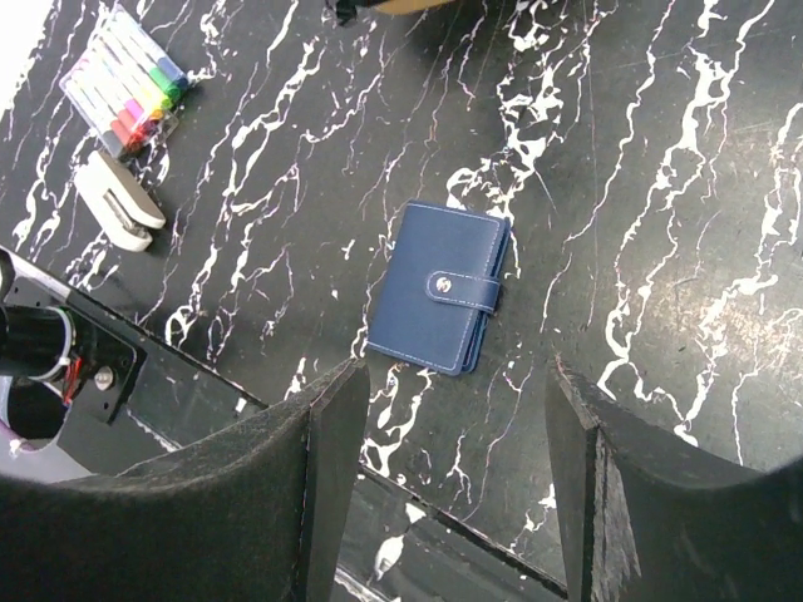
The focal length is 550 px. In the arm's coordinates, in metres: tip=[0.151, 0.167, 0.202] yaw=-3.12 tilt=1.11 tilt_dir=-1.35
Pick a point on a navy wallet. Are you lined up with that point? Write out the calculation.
Navy wallet: at (438, 300)
Spot straight below the gripper: (585, 395)
Offset right in the image ≈ -0.085 m
Offset up in the image ≈ 0.060 m
Image right, in the arm's axes = (cos(yaw), sin(yaw)) = (cos(-3.12), sin(-3.12)) = (-1.000, -0.022)
Image up, in the arm's axes = (-sin(yaw), cos(yaw)) = (0.022, -1.000)
Move = offset right × image right + offset up × image up = -0.085 × (-1.000, -0.022) + 0.060 × (0.022, -1.000) = (0.086, -0.058) m
Goal = tip + move = (0.151, 0.167) + (0.086, -0.058) = (0.237, 0.109) m
Distance to move = √(0.086² + (-0.058)²) = 0.104 m
Lined up (within 0.02 m)? 0.104 ≥ 0.02, so no
